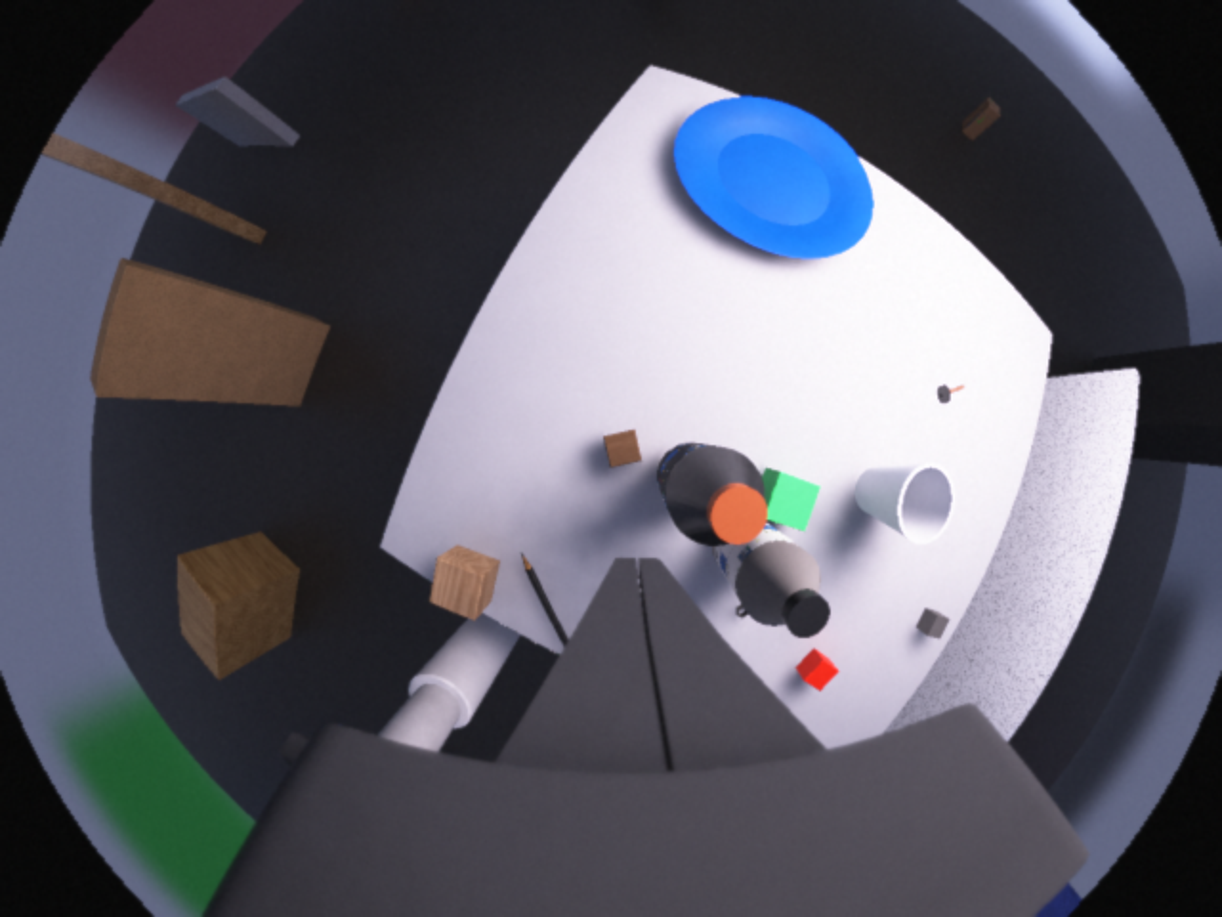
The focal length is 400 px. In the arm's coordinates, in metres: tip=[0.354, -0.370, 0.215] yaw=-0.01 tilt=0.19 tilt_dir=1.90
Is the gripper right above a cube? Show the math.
Cube: pixel (623, 447)
Where the gripper would land: (637, 477)
Error right in the image: about -0.014 m
Error up in the image: about 0.031 m
Image right, in the arm's axes = (cos(yaw), sin(yaw)) = (cos(-0.01), sin(-0.01)) = (1.000, -0.010)
Image up, in the arm's axes = (-sin(yaw), cos(yaw)) = (0.010, 1.000)
Move = error right * image right + error up * image up = -0.014 * (1.000, -0.010) + 0.031 * (0.010, 1.000) = (-0.014, 0.031) m
Target = tip + move = (0.354, -0.370) + (-0.014, 0.031) = (0.340, -0.339) m
Distance to move = sqrt((-0.014)^2 + 0.031^2) = 0.034 m
Lined up (within 0.02 m)? 0.034 >= 0.02, so no
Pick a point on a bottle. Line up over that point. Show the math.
Bottle: pixel (695, 486)
Where the gripper would land: (637, 477)
Error right in the image: about 0.034 m
Error up in the image: about 0.014 m, ignoring height (the point only appears below the landing spot because of the viewpoint)
Image right, in the arm's axes = (cos(yaw), sin(yaw)) = (cos(-0.01), sin(-0.01)) = (1.000, -0.010)
Image up, in the arm's axes = (-sin(yaw), cos(yaw)) = (0.010, 1.000)
Move = error right * image right + error up * image up = 0.034 * (1.000, -0.010) + 0.014 * (0.010, 1.000) = (0.034, 0.014) m
Target = tip + move = (0.354, -0.370) + (0.034, 0.014) = (0.388, -0.356) m
Distance to move = sqrt(0.034^2 + 0.014^2) = 0.037 m
Already lined up (within 0.02 m)? 0.037 >= 0.02, so no
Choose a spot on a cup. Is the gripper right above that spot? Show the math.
Cup: pixel (919, 499)
Where the gripper would land: (637, 477)
Error right in the image: about 0.294 m
Error up in the image: about -0.009 m
Image right, in the arm's axes = (cos(yaw), sin(yaw)) = (cos(-0.01), sin(-0.01)) = (1.000, -0.010)
Image up, in the arm's axes = (-sin(yaw), cos(yaw)) = (0.010, 1.000)
Move = error right * image right + error up * image up = 0.294 * (1.000, -0.010) + (-0.009) * (0.010, 1.000) = (0.294, -0.012) m
Target = tip + move = (0.354, -0.370) + (0.294, -0.012) = (0.648, -0.382) m
Distance to move = sqrt(0.294^2 + (-0.012)^2) = 0.294 m
Lined up (within 0.02 m)? 0.294 >= 0.02, so no
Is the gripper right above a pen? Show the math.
Pen: pixel (545, 602)
Where the gripper would land: (637, 477)
Error right in the image: about -0.092 m
Error up in the image: about -0.136 m
Image right, in the arm's axes = (cos(yaw), sin(yaw)) = (cos(-0.01), sin(-0.01)) = (1.000, -0.010)
Image up, in the arm's axes = (-sin(yaw), cos(yaw)) = (0.010, 1.000)
Move = error right * image right + error up * image up = -0.092 * (1.000, -0.010) + (-0.136) * (0.010, 1.000) = (-0.093, -0.135) m
Target = tip + move = (0.354, -0.370) + (-0.093, -0.135) = (0.261, -0.505) m
Distance to move = sqrt((-0.093)^2 + (-0.135)^2) = 0.164 m
Lined up (within 0.02 m)? 0.164 >= 0.02, so no
